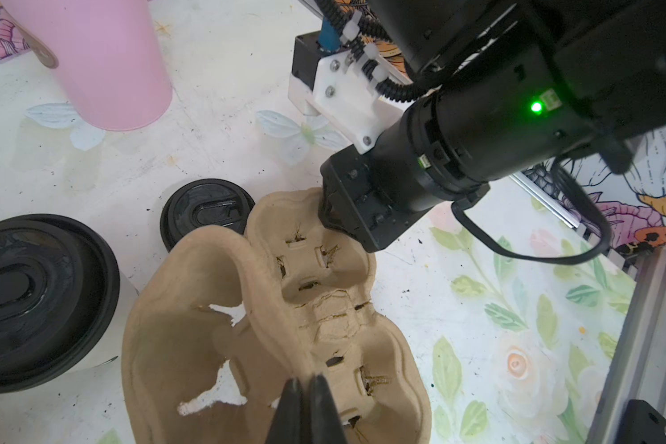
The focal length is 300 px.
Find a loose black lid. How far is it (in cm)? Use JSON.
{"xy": [207, 212], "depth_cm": 27.3}
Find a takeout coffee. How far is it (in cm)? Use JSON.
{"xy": [11, 302], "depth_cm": 14.8}
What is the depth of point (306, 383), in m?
0.087
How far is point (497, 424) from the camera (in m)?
0.282
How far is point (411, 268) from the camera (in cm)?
32.7
